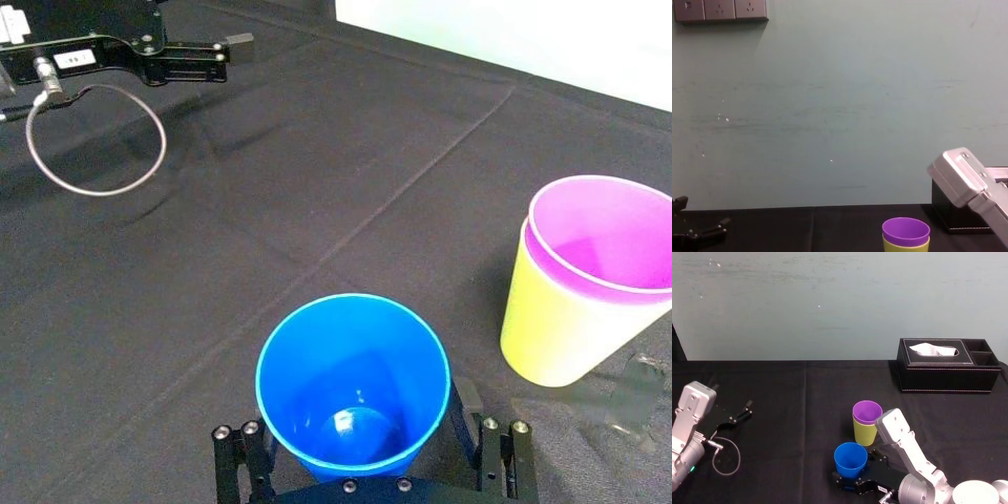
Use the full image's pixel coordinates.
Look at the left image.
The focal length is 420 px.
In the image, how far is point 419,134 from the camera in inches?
14.75

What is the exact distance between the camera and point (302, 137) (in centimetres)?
38.2

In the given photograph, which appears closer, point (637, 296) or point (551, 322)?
point (637, 296)

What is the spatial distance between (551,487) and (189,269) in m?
0.24

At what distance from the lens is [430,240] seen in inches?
11.27

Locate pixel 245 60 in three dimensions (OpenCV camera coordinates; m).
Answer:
(-0.066, -0.138, 0.286)

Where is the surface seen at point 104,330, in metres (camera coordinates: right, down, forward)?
(-0.145, 0.044, 0.252)

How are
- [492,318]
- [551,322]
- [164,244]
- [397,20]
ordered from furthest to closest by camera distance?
[397,20] > [164,244] > [492,318] > [551,322]

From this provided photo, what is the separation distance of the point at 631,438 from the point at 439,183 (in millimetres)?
206

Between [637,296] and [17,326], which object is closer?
[637,296]

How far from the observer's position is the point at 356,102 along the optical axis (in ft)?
1.38

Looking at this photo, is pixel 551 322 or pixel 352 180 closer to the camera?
pixel 551 322

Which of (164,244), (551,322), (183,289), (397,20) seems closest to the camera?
(551,322)

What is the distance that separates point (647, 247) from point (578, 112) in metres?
0.26

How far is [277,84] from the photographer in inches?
17.97

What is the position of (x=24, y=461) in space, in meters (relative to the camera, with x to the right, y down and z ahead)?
(-0.156, 0.100, 0.203)

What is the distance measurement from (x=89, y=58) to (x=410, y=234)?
238 millimetres

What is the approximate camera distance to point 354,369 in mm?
185

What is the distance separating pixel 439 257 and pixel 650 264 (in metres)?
0.12

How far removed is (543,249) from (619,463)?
0.11m

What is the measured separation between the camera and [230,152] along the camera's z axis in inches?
14.65

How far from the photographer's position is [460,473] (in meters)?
0.19

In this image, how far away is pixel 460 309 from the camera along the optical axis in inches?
9.74
